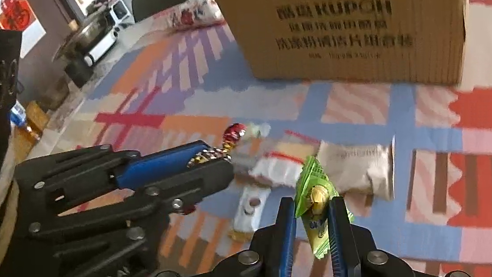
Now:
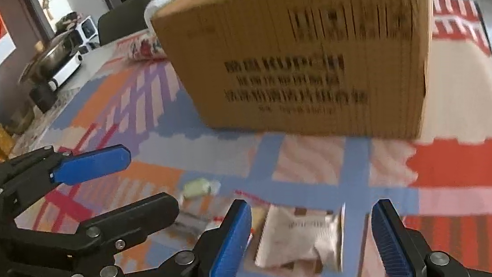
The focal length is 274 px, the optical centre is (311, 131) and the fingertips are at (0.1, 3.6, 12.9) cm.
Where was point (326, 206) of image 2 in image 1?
[375, 141]
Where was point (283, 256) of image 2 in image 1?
[335, 187]
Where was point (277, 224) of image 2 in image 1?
[328, 157]
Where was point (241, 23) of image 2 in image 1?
out of view
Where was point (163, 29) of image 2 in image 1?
out of view
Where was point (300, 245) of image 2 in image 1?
[353, 173]
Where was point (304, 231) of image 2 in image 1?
[357, 159]
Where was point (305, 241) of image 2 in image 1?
[358, 170]
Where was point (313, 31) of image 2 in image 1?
out of view
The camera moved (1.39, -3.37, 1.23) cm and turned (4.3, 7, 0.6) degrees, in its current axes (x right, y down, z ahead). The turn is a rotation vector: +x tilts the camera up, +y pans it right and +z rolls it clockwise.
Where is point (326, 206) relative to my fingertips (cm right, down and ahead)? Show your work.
Same point in image 1: (375, 141)
Lens distortion: small
With the camera's turn undone = (375, 141) rotated by (-4.3, -7, -0.6) degrees = (341, 161)
Shift in y = 161 − 206 = -45 px
Pixels from centre = 161 − 131 = 30 px
Depth = (focal length × move down − pixels from centre × move ahead) ÷ shift = (274 × (-3.37) − 30 × 1.23) ÷ (-45) = (-923.38 − 36.9) ÷ (-45) = -960.28 ÷ (-45) = 21.3 cm
Right of the camera ≈ 1.2 cm
Down from the camera ≈ 6.0 cm
Offset = (right, down, depth) − fingertips = (1.2, 6.0, 21.3) − (0.1, 3.6, 12.9) = (1.1, 2.4, 8.4) cm
Between the fingers? no
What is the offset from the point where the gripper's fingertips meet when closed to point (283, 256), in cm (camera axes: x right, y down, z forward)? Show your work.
Same point in image 1: (335, 187)
Lens distortion: too large to triangulate
Estimated depth ≈ 17.5 cm
Right of the camera ≈ -1.9 cm
Down from the camera ≈ 8.7 cm
Offset = (right, down, depth) − fingertips = (-1.9, 8.7, 17.5) − (0.1, 3.6, 12.9) = (-2.0, 5.1, 4.6) cm
Between the fingers? no
